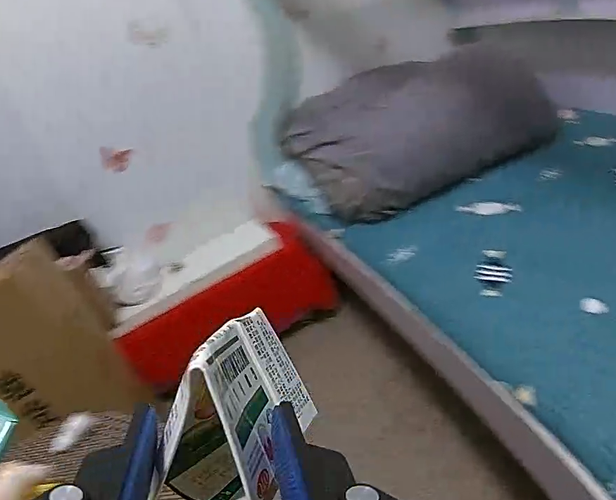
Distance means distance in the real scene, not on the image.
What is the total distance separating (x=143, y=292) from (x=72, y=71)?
3.043ft

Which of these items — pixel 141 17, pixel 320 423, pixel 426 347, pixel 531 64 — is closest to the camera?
pixel 426 347

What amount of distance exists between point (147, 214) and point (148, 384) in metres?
0.69

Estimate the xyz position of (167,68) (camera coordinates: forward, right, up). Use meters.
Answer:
(1.533, -0.509, 0.727)

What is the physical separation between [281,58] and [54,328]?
1.33m

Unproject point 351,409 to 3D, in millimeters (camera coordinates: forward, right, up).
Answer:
(1265, 147, -480)

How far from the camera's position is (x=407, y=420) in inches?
45.37

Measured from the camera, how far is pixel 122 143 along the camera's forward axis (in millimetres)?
1562

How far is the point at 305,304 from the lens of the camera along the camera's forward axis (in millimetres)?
1633

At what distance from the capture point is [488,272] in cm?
89.1

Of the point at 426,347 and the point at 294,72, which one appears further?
the point at 294,72

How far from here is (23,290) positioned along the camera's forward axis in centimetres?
92.0

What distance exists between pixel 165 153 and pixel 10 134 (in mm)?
644

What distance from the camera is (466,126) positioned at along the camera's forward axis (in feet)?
4.05

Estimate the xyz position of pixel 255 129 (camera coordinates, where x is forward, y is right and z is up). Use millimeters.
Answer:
(1721, -197, 494)

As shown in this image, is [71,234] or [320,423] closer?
[320,423]

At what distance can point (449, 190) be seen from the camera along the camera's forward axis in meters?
1.29

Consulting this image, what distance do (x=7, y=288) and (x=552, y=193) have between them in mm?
1455

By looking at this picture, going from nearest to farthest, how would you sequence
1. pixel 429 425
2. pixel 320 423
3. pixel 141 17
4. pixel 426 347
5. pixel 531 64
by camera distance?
pixel 426 347
pixel 429 425
pixel 320 423
pixel 141 17
pixel 531 64

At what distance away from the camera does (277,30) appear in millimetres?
1627

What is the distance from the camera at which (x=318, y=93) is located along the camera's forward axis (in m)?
1.77

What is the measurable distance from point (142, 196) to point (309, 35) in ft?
3.19
